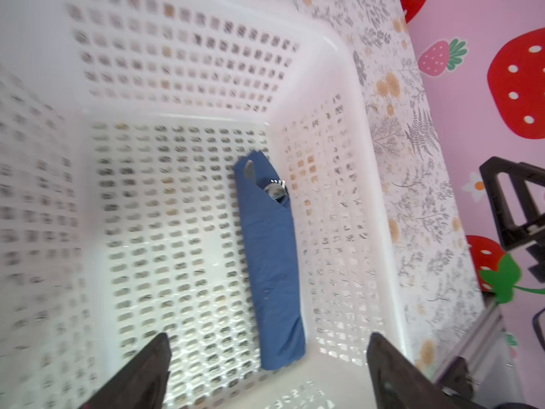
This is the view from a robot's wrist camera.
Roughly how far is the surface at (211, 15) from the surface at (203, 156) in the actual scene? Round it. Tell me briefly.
I'd say 0.11 m.
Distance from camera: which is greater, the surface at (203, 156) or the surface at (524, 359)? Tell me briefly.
The surface at (524, 359) is the farther one.
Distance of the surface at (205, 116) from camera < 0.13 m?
No
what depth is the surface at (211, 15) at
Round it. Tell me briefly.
Its depth is about 0.17 m.
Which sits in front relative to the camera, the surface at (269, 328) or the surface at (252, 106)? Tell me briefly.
Should be the surface at (269, 328).
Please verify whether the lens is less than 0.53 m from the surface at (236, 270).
Yes
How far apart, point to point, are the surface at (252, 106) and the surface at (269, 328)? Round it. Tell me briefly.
Looks like 0.22 m.
